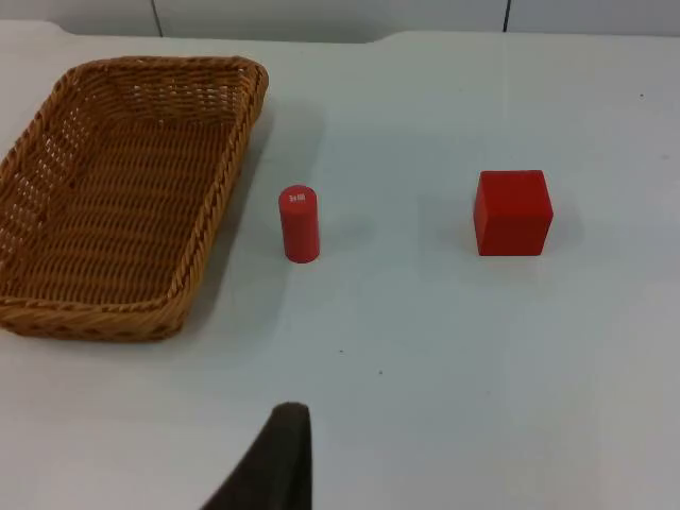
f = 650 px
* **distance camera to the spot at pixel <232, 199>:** 58.0cm
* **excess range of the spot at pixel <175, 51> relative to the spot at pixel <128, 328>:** 32.1cm
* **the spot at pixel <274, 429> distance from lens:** 10.1cm
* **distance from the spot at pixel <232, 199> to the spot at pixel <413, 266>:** 17.7cm
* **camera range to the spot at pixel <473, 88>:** 67.4cm
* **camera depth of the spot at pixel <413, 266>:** 52.1cm
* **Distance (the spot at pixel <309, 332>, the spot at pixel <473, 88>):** 34.3cm
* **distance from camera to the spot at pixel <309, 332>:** 48.3cm
